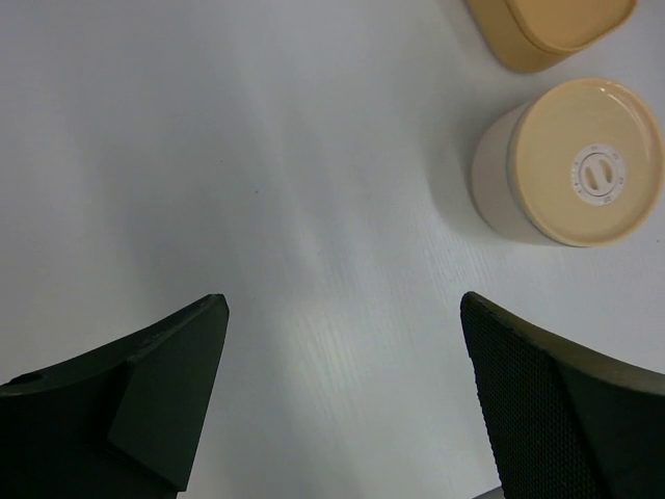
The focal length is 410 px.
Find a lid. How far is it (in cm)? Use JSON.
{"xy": [587, 146], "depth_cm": 27.6}
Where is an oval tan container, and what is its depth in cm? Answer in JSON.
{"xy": [532, 35], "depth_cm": 28.6}
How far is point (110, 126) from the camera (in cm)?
29.3
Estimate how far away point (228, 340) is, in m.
0.31
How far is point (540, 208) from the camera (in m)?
0.27
